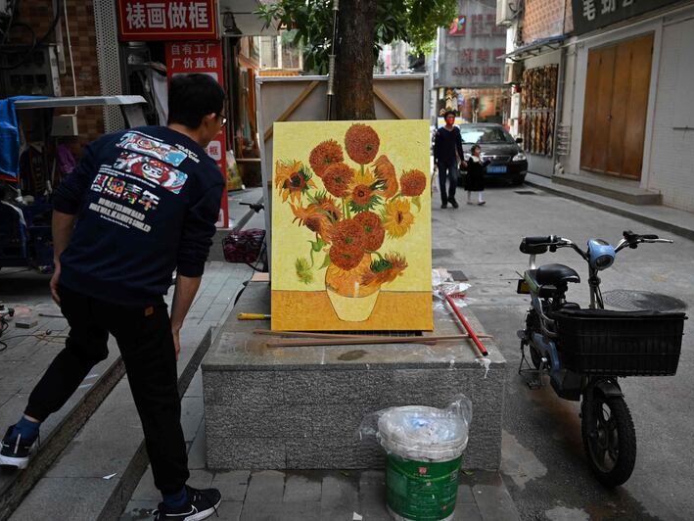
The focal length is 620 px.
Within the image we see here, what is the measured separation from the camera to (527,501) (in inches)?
130

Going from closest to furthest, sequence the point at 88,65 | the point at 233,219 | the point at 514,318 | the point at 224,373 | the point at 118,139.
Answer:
the point at 118,139, the point at 224,373, the point at 514,318, the point at 88,65, the point at 233,219

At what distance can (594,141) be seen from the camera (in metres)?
15.8

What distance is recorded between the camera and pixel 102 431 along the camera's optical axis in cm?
350

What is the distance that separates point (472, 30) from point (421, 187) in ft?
84.7

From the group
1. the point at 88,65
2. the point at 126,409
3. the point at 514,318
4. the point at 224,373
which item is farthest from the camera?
the point at 88,65

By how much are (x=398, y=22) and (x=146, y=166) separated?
3696 millimetres

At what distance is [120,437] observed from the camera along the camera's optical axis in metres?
3.44

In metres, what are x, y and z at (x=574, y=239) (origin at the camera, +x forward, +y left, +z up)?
(10.26, -3.71, 0.34)

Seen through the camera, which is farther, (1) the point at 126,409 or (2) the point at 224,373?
(1) the point at 126,409

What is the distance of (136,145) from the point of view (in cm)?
256

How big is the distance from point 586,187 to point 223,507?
1408 centimetres

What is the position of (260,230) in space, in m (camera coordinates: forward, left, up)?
(4.89, 0.68, 0.24)

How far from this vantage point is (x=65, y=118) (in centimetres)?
740

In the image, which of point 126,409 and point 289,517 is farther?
point 126,409

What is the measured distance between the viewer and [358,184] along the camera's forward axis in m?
3.50

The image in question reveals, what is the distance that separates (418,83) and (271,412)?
2434mm

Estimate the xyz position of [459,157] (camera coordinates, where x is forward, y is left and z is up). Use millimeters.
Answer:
(12984, -2341, 2150)

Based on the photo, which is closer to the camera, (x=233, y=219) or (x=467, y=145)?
(x=233, y=219)

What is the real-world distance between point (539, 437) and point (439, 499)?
146cm

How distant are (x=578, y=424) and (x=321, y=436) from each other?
6.41 ft

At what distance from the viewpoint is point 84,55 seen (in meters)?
7.87

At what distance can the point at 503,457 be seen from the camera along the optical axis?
12.3 ft
